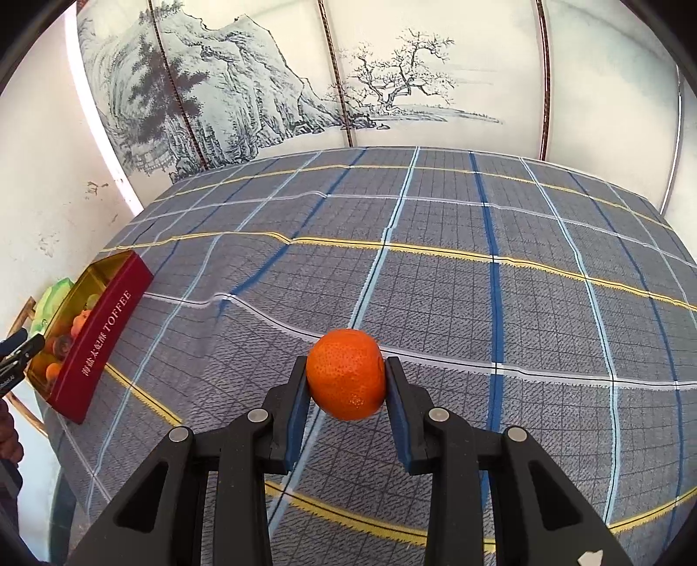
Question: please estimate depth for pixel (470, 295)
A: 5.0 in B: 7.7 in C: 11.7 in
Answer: B

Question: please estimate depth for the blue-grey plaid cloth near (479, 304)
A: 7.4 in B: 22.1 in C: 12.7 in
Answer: A

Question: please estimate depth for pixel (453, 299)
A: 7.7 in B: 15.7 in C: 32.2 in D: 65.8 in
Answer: A

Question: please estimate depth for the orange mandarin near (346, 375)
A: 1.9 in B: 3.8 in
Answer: B

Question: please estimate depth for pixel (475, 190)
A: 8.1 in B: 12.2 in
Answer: B

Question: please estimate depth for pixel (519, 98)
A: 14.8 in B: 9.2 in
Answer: A

